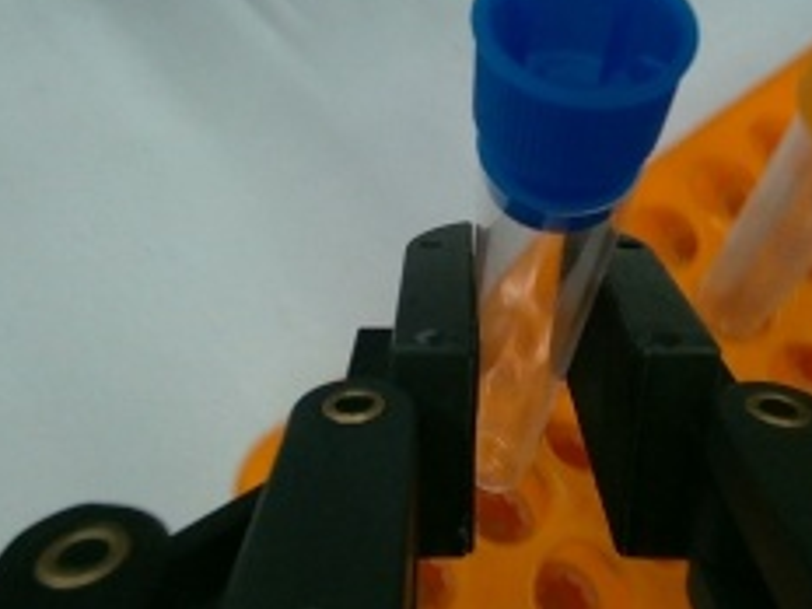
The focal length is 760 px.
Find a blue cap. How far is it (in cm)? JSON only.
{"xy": [582, 19], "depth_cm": 6.2}
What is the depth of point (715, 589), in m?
0.069
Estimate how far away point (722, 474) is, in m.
0.066
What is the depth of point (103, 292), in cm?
22.3
